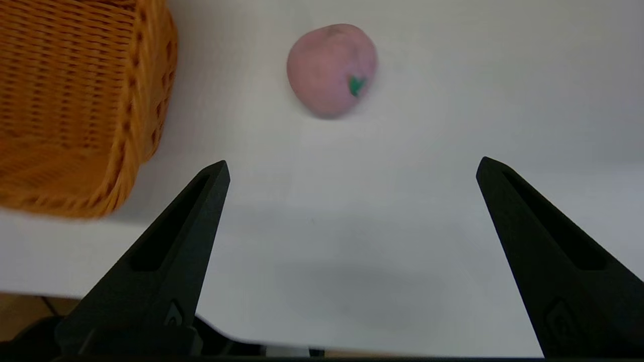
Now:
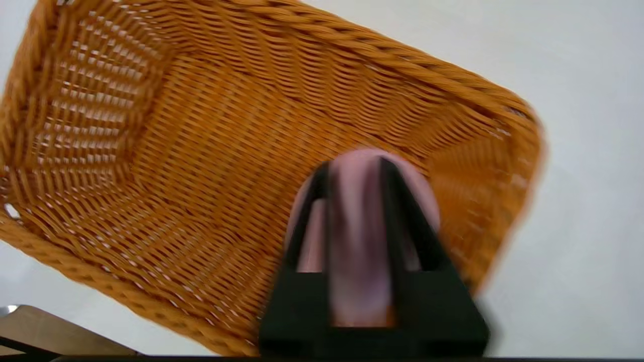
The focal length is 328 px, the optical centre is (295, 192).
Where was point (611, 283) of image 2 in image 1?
[415, 109]
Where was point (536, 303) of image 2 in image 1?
[351, 144]
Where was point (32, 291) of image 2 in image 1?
out of view
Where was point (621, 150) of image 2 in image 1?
out of view
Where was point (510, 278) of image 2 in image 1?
[317, 125]
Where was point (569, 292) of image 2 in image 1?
[380, 126]
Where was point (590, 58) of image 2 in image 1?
out of view
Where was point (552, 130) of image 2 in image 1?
out of view
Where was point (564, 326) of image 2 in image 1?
[384, 159]
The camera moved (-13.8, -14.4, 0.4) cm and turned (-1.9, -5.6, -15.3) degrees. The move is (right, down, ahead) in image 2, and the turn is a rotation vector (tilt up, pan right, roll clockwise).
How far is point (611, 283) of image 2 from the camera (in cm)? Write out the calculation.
Match in image 1: (415, 109)
Lens distortion: too large to triangulate
Depth by eye ~ 30.3 cm
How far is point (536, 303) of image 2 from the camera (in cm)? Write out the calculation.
Match in image 1: (351, 144)
Lens distortion: too large to triangulate
Depth by eye ~ 29.9 cm
